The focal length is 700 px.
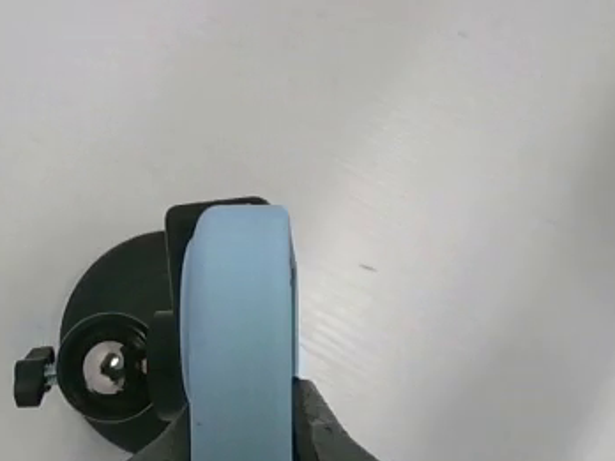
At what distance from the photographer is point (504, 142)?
0.388 metres

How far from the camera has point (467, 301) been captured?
14.24 inches

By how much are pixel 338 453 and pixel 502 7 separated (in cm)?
36.2

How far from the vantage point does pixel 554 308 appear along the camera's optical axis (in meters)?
0.366

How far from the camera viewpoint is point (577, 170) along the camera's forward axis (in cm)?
38.8

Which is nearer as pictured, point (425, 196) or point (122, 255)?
point (122, 255)

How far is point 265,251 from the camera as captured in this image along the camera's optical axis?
0.299ft

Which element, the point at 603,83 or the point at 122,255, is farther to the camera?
the point at 603,83

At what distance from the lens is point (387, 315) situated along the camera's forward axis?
35.5 centimetres

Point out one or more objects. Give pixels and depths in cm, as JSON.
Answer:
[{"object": "phone stand", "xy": [110, 366], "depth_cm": 24.0}, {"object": "light-blue phone", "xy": [239, 322], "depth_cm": 8.7}]

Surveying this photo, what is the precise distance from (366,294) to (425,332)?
1.40 inches

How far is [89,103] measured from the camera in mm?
367

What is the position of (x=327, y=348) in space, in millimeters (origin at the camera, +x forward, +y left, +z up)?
(347, -10, -60)

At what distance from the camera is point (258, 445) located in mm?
81

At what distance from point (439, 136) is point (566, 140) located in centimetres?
7.0

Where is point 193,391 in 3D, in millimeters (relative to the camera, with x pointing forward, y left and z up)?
(84, 14, -20)

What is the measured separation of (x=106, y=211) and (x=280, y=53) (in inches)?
4.96

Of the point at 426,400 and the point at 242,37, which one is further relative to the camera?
the point at 242,37
